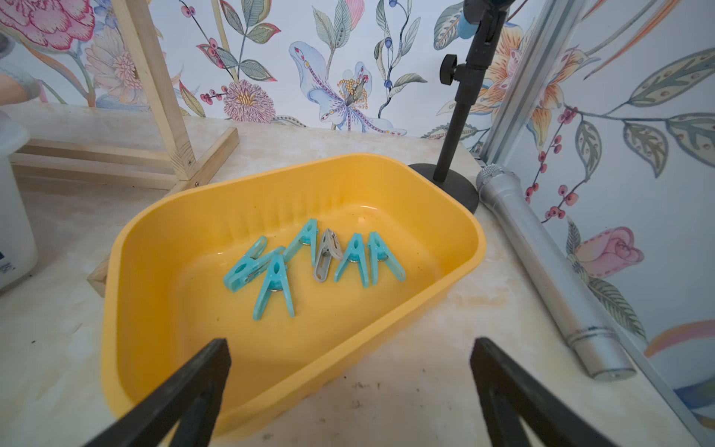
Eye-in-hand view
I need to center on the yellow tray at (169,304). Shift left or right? left
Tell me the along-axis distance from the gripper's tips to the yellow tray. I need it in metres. 0.075 metres
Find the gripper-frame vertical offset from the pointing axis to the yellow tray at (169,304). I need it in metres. down 0.051 metres
